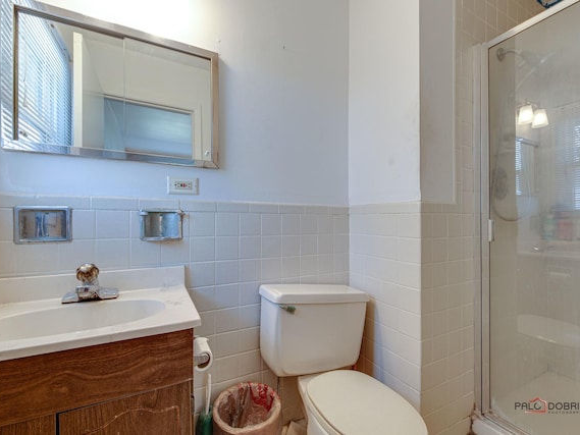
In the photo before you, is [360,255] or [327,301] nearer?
[327,301]

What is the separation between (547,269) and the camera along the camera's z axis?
1233 mm

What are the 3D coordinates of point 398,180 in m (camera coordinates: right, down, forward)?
(0.48, -0.16, 1.16)

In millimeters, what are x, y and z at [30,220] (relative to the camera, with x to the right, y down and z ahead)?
(-861, 10, 850)

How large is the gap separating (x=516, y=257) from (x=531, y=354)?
461 mm

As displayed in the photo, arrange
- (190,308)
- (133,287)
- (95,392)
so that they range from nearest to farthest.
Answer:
1. (95,392)
2. (190,308)
3. (133,287)

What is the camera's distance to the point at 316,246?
1.33 m

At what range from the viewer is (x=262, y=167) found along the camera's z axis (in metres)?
1.22

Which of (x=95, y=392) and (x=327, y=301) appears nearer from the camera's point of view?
(x=95, y=392)

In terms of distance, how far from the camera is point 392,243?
3.85 ft

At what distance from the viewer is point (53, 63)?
2.96ft

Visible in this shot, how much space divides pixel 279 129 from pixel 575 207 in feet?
4.42

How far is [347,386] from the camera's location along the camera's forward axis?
1008mm

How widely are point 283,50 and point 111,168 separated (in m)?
0.96

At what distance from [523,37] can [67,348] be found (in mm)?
2053

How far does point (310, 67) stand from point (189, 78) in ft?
2.02

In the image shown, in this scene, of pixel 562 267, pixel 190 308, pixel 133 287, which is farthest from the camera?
pixel 562 267

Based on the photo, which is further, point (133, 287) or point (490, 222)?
point (490, 222)

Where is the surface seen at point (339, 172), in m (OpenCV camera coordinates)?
(0.27, -0.24, 1.41)

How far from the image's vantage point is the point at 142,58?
102cm

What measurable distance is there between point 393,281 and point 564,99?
111 cm

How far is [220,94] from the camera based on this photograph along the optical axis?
1.15 m

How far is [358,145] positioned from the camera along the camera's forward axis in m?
1.37
